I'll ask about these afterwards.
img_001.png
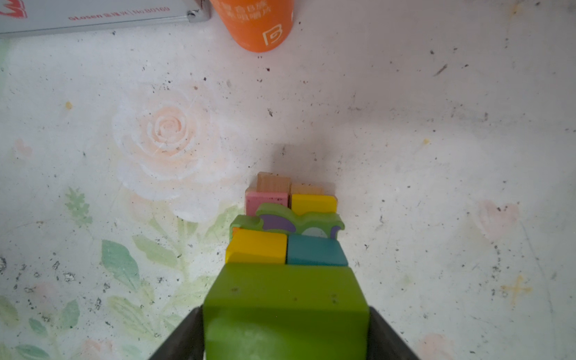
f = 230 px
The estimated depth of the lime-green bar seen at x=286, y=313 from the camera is 8 cm.
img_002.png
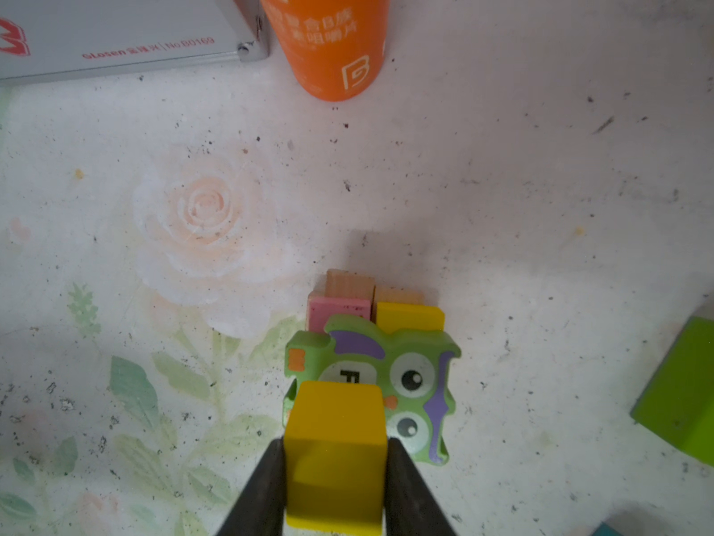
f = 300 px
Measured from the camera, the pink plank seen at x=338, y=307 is 14 cm away.
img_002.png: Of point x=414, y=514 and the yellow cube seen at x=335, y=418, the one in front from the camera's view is point x=414, y=514.
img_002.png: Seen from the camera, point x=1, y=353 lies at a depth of 19 cm.
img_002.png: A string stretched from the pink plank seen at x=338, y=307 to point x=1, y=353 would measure 26 cm.
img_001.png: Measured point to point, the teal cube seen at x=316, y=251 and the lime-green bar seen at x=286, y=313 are 4 cm apart.
